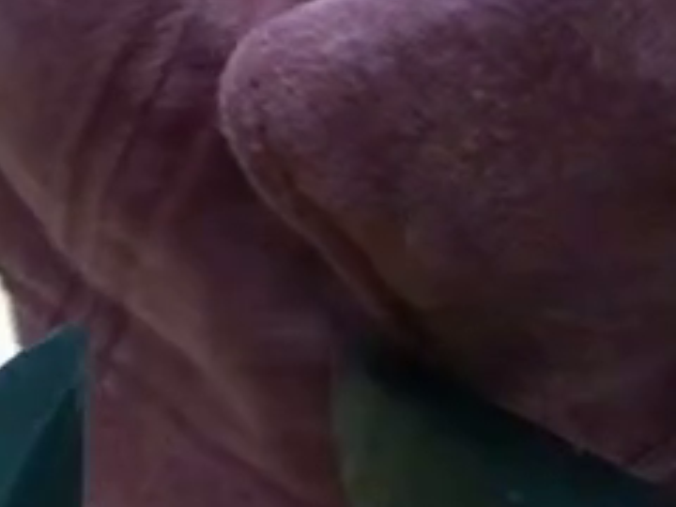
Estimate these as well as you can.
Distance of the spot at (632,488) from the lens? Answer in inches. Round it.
Depth: 3 in.
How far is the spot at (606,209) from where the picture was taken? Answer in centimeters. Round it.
Its depth is about 9 cm.
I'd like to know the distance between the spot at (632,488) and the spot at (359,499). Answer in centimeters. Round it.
About 3 cm apart.
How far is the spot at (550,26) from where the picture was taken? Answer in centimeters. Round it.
The spot at (550,26) sits about 9 cm away.
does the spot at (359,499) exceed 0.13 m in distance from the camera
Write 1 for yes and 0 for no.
0
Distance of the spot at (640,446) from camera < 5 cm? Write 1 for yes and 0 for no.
0
